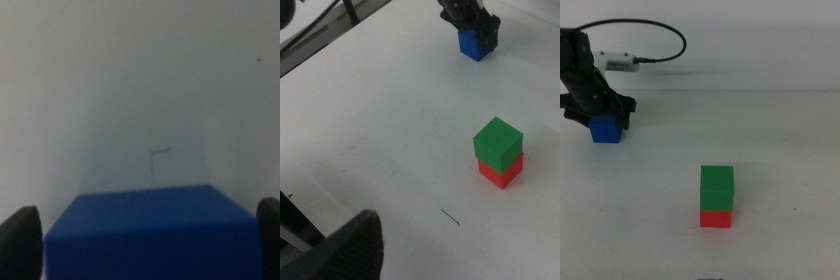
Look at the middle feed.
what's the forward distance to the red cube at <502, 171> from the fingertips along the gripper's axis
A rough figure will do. 353 mm
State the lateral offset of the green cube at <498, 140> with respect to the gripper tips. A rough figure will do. 32 mm right
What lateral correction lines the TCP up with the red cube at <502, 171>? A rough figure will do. 40 mm right
